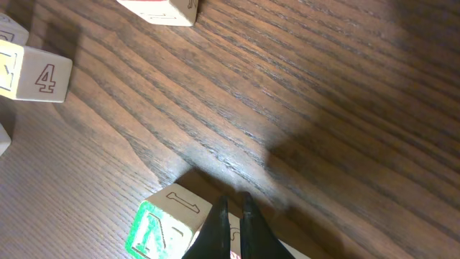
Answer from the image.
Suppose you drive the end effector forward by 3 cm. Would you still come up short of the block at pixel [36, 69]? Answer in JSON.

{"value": true}

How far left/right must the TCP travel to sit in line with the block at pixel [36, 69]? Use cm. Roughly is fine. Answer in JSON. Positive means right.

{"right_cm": -11}

